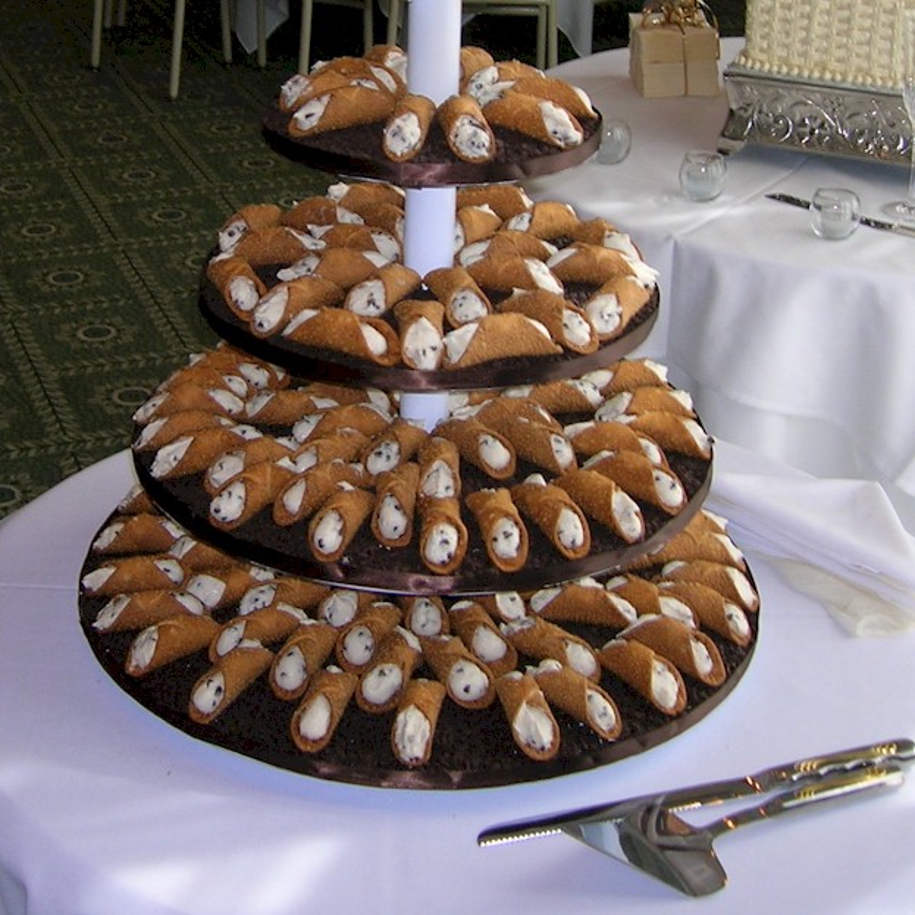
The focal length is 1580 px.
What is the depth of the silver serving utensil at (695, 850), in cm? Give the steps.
Opposite edges: (617, 835), (902, 782)
Real size ≈ 21.8 cm
Size in the image = √((902 - 617)² + (835 - 782)²) = 290 px
Distance from the camera = focal length · real size / size in the image = 1580 · 21.8 / 290 = 118.8 cm
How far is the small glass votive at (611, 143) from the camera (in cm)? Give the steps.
Opposite edges: (614, 121), (614, 165)
Real size ≈ 7.1 cm
Size in the image = 165 - 121 = 44 px
Distance from the camera = focal length · real size / size in the image = 1580 · 7.1 / 44 = 255.0 cm
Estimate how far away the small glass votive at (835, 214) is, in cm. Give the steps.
Opposite edges: (835, 188), (835, 241)
Real size ≈ 7.7 cm
Size in the image = 241 - 188 = 53 px
Distance from the camera = focal length · real size / size in the image = 1580 · 7.7 / 53 = 229.5 cm
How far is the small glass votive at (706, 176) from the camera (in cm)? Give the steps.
Opposite edges: (703, 150), (703, 203)
Real size ≈ 8.1 cm
Size in the image = 203 - 150 = 53 px
Distance from the camera = focal length · real size / size in the image = 1580 · 8.1 / 53 = 241.5 cm
